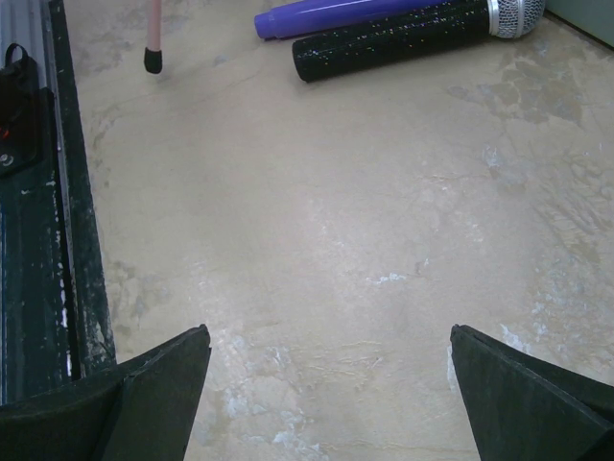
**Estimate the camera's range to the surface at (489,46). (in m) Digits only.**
0.392

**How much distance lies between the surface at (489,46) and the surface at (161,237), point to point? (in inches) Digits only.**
14.3

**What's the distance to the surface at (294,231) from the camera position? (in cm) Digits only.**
36.2

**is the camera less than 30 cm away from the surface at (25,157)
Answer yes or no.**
No

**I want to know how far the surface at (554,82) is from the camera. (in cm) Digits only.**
35.4

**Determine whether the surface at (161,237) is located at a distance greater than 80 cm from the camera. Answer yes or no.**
No

